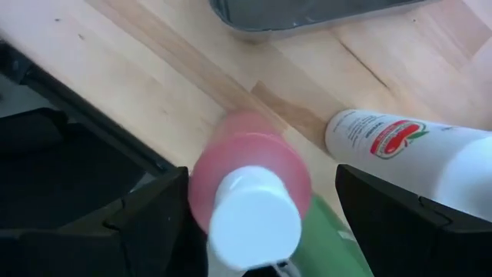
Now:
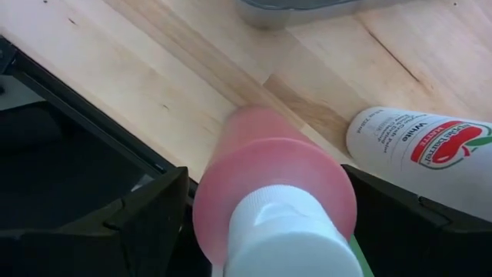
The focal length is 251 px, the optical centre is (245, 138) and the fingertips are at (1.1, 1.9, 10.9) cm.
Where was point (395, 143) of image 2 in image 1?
[360, 139]
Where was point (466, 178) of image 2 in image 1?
[405, 164]
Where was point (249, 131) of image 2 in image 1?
[234, 129]
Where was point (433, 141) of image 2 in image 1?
[386, 137]
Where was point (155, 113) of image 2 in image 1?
[155, 117]
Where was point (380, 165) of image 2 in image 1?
[349, 158]
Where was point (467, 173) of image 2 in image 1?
[406, 160]
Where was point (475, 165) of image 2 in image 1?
[411, 153]
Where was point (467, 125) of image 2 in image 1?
[411, 123]
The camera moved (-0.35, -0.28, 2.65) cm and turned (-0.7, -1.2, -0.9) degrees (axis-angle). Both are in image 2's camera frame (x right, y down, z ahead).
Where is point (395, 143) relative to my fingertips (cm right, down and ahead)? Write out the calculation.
In image 1: (360, 139)
Lens distortion: small
Without the rotation = (360, 139) rotated by (0.7, 1.2, 0.9) degrees = (366, 138)
Disparity in x = 366 − 395 = -29 px
Pixels from centre = 366 − 245 = 121 px
Depth = (focal length × move right − pixels from centre × move ahead) ÷ disparity = (251 × (-0.35) − 121 × 2.65) ÷ (-29) = (-87.85 − 320.65) ÷ (-29) = -408.5 ÷ (-29) = 14.1 cm
Right of the camera = (x − centre x) × depth ÷ focal length = (395 − 245) × 14.1 ÷ 251 = 8.4 cm
Down from the camera = (y − centre y) × depth ÷ focal length = (143 − 138) × 14.1 ÷ 251 = 0.3 cm
From the fingertips = (right, down, depth) − fingertips = (8.4, 0.3, 14.1) − (1.1, 1.9, 10.9) = (7.3, -1.6, 3.2) cm
Would the fingertips close on that exact spot? no
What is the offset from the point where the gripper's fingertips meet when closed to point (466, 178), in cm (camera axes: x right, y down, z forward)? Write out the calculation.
In image 1: (405, 164)
Lens distortion: small
Without the rotation = (405, 164) rotated by (0.7, 1.2, 0.9) degrees = (412, 164)
Disparity in x = 412 − 466 = -54 px
Pixels from centre = 412 − 245 = 167 px
Depth = (focal length × move right − pixels from centre × move ahead) ÷ disparity = (251 × (-0.35) − 167 × 2.65) ÷ (-54) = (-87.85 − 442.55) ÷ (-54) = -530.4 ÷ (-54) = 9.8 cm
Right of the camera = (x − centre x) × depth ÷ focal length = (466 − 245) × 9.8 ÷ 251 = 8.6 cm
Down from the camera = (y − centre y) × depth ÷ focal length = (178 − 138) × 9.8 ÷ 251 = 1.6 cm
From the fingertips = (right, down, depth) − fingertips = (8.6, 1.6, 9.8) − (1.1, 1.9, 10.9) = (7.5, -0.3, -1.1) cm
Would the fingertips close on that exact spot? no
